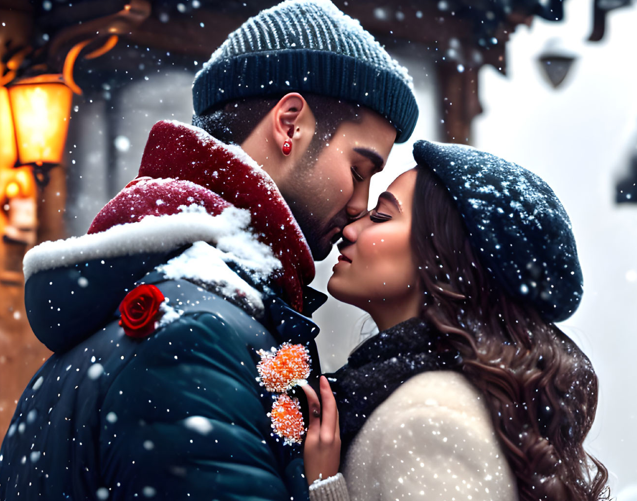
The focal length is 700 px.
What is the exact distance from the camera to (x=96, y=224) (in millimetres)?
1332

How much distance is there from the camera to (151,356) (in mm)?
1165

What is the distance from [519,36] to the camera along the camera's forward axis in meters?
4.53

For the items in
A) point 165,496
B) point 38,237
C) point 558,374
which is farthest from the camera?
point 38,237

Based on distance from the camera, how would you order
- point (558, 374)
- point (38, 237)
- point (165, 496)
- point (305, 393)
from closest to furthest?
point (165, 496), point (305, 393), point (558, 374), point (38, 237)

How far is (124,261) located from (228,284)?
186mm

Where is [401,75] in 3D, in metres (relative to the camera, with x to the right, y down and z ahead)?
(0.22, -0.46, 1.83)

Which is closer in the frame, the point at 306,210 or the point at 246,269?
the point at 246,269

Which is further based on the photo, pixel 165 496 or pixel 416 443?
pixel 416 443

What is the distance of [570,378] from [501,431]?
9.7 inches

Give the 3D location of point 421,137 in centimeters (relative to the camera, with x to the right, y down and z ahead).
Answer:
(64, -70, 435)

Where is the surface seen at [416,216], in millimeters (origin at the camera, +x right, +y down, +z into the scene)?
(244, -85, 1751)

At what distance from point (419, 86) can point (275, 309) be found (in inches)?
129

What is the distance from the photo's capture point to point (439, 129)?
436cm

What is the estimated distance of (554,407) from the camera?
1.63 meters

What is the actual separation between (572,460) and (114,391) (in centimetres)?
110

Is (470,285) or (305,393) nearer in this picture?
(305,393)

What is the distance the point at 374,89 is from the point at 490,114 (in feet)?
9.52

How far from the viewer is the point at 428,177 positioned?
1.78 meters

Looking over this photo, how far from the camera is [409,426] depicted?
1479 mm

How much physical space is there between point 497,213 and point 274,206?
1.75ft

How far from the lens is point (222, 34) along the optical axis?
4171 mm

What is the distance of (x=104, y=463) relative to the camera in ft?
3.88
